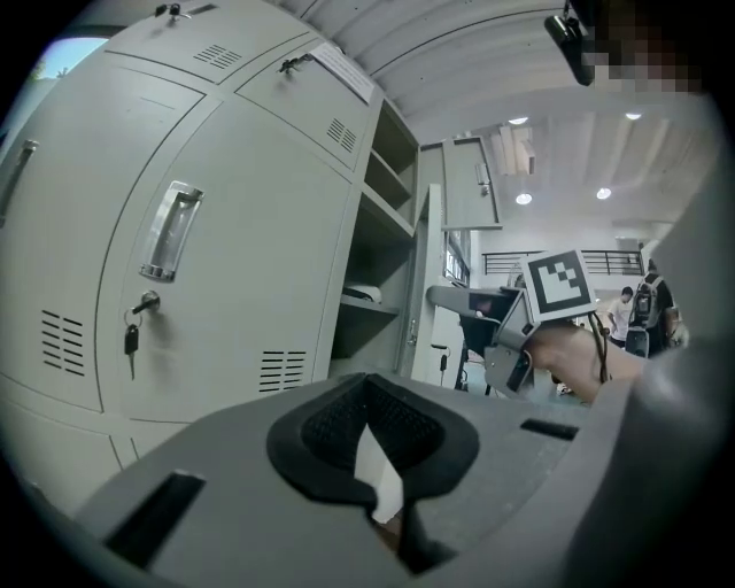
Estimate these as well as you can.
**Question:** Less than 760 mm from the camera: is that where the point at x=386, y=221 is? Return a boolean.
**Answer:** True

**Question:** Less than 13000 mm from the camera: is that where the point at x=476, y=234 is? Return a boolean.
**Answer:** True

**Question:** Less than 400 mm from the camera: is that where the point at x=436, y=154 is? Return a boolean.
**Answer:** False

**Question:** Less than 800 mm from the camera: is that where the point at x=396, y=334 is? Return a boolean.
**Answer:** True

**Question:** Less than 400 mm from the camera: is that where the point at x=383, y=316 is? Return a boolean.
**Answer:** False

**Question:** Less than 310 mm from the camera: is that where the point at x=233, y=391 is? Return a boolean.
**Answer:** True

